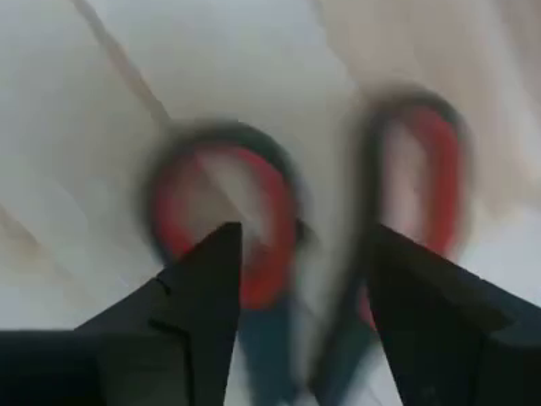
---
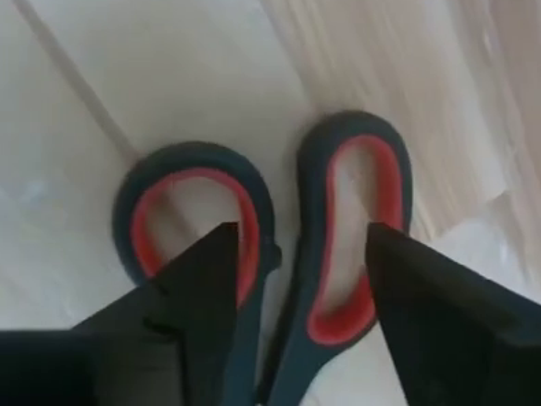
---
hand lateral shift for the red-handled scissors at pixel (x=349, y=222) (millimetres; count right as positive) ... 13
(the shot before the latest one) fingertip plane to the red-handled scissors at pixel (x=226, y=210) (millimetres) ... 7
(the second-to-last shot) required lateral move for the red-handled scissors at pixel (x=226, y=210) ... left
